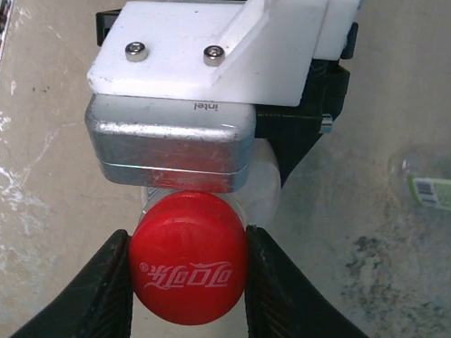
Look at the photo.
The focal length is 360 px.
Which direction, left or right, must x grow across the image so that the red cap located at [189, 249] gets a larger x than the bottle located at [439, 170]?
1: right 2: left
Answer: 2
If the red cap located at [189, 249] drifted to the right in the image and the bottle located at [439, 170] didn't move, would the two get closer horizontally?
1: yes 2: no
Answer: 1
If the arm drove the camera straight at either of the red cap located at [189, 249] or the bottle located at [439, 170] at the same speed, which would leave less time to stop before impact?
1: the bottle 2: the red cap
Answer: 2
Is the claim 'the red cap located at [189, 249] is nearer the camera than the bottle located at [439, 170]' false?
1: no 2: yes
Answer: 1
